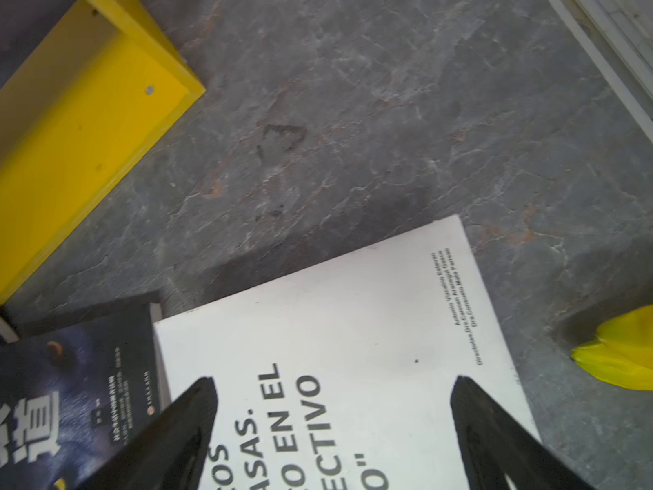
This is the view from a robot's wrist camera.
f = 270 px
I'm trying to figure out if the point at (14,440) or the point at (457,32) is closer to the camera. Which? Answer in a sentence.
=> The point at (457,32) is the nearer one.
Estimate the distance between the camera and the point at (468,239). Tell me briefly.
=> Roughly 201 mm.
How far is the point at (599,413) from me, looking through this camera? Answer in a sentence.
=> I'd estimate 173 mm.
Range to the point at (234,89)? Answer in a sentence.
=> The camera is 262 mm from the point at (234,89).
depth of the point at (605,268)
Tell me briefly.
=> Close to 178 mm.
